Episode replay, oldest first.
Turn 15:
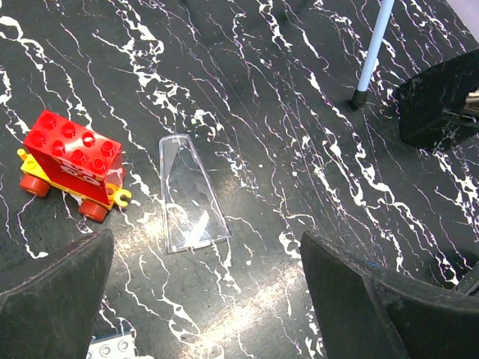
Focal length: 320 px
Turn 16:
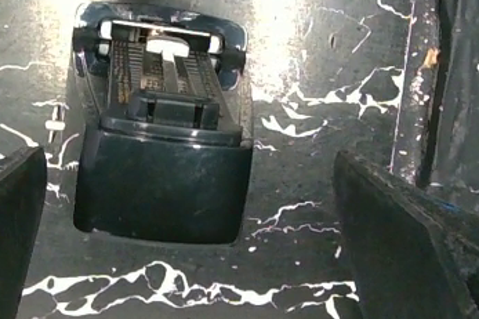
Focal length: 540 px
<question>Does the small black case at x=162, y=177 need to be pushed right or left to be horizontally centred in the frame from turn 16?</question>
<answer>right</answer>
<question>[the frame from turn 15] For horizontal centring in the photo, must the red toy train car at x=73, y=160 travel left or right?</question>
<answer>right</answer>
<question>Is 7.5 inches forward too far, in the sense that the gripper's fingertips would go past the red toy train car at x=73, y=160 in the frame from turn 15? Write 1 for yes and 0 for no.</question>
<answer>1</answer>
